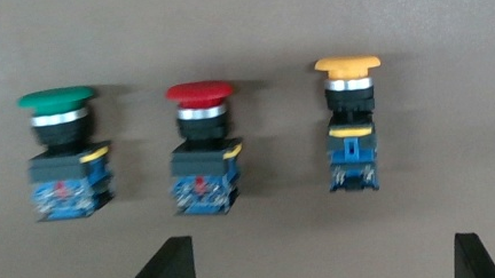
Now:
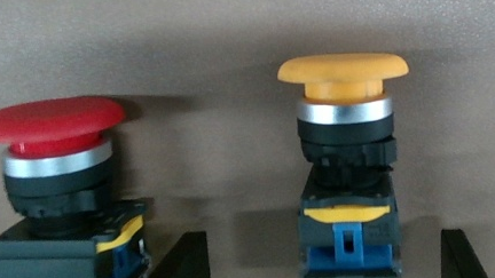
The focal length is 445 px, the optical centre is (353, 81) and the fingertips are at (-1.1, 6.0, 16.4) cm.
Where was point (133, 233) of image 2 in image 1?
[237, 152]
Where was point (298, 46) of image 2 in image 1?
[322, 52]
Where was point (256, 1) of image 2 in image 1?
[300, 29]
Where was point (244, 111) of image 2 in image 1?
[294, 88]
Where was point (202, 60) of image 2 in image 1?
[271, 60]
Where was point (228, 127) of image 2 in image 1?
[285, 97]
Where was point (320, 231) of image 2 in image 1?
[337, 143]
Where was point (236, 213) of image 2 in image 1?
[289, 144]
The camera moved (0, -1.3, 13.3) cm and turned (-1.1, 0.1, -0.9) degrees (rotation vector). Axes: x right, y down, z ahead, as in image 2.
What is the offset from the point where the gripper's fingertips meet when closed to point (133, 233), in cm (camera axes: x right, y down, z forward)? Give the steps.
Same point in image 1: (237, 152)
Lens distortion: small
Without the rotation = (237, 152) rotated by (1.1, -0.1, 0.9) degrees = (235, 141)
Disparity in x = 235 - 133 = 102 px
Pixels from centre = 235 - 353 = -118 px
Depth = (focal length * move right - pixels from centre * move ahead) / disparity = (445 * 0 - (-118) * 13.3) / 102 = (0 - (-1569.4)) / 102 = 1569.4 / 102 = 15.4 cm
Right of the camera = (x - centre x) * depth / focal length = (133 - 353) * 15.4 / 445 = -7.6 cm
Down from the camera = (y - centre y) * depth / focal length = (233 - 81) * 15.4 / 445 = 5.3 cm
From the fingertips = (right, down, depth) - fingertips = (-7.6, 5.3, 15.4) - (-1.1, 6.0, 16.4) = (-6.5, -0.7, -1.0) cm
Is that point where the fingertips would close? no
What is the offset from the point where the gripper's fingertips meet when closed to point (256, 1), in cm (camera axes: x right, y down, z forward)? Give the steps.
Same point in image 1: (300, 29)
Lens distortion: small
Without the rotation = (300, 29) rotated by (1.1, -0.1, 0.9) degrees = (300, 19)
Disparity in x = 300 - 256 = 44 px
Pixels from centre = 300 - 353 = -53 px
Depth = (focal length * move right - pixels from centre * move ahead) / disparity = (445 * 0 - (-53) * 13.3) / 44 = (0 - (-704.9)) / 44 = 704.9 / 44 = 16.0 cm
Right of the camera = (x - centre x) * depth / focal length = (256 - 353) * 16.0 / 445 = -3.5 cm
Down from the camera = (y - centre y) * depth / focal length = (1 - 81) * 16.0 / 445 = -2.9 cm
From the fingertips = (right, down, depth) - fingertips = (-3.5, -2.9, 16.0) - (-1.1, 6.0, 16.4) = (-2.4, -8.9, -0.4) cm
Is that point where the fingertips would close? no
